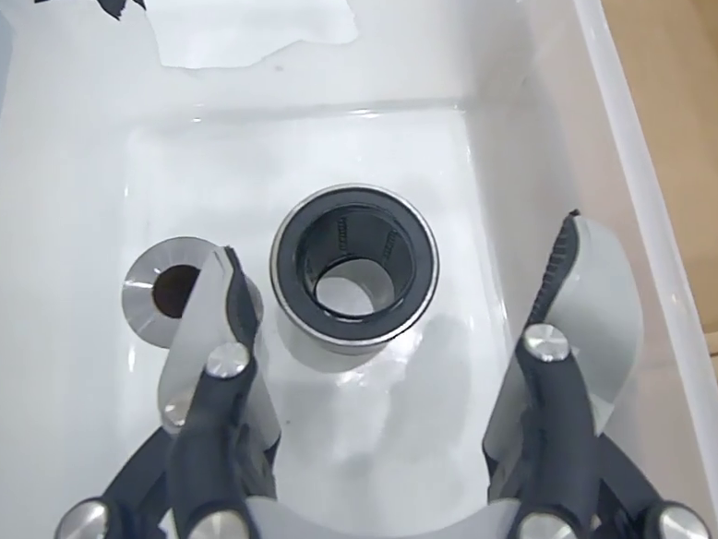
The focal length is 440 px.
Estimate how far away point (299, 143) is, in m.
0.22
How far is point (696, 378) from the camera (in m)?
0.11
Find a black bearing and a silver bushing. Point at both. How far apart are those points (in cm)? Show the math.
Black bearing: at (298, 265), depth: about 13.9 cm
Silver bushing: at (146, 302), depth: about 14.4 cm
Difference in the image plane: about 5.3 cm
Depth difference = 14.4 - 13.9 = 0.5 cm
Straight-line distance = sqrt(difference in the image plane^2 + depth difference^2) = sqrt(5.3^2 + 0.5^2) = 5.3 cm
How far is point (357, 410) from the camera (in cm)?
19.0
